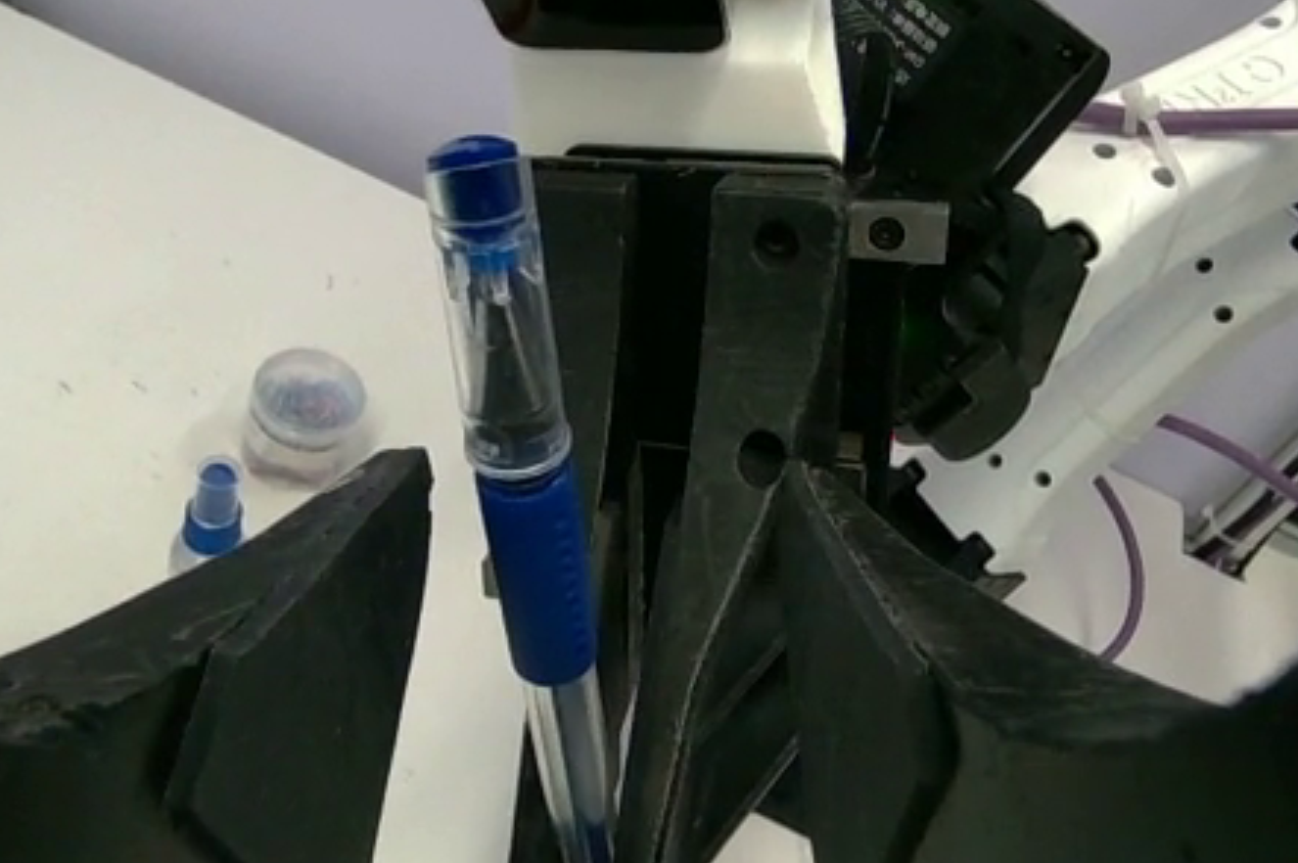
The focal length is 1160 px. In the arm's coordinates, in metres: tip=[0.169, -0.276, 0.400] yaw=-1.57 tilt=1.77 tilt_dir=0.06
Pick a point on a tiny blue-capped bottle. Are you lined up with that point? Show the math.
Tiny blue-capped bottle: pixel (209, 518)
Spot straight below the gripper: below the image
Offset right in the image ≈ -0.090 m
Offset up in the image ≈ 0.210 m
Image right, in the arm's axes = (cos(yaw), sin(yaw)) = (cos(-1.57), sin(-1.57)) = (0.001, -1.000)
Image up, in the arm's axes = (-sin(yaw), cos(yaw)) = (1.000, 0.001)
Move = offset right · image right + offset up · image up = -0.090 · (0.001, -1.000) + 0.210 · (1.000, 0.001) = (0.210, 0.090) m
Goal = tip + move = (0.169, -0.276) + (0.210, 0.090) = (0.379, -0.186) m
Distance to move = √(0.210² + 0.090²) = 0.228 m
Lined up (within 0.02 m)? 0.228 ≥ 0.02, so no
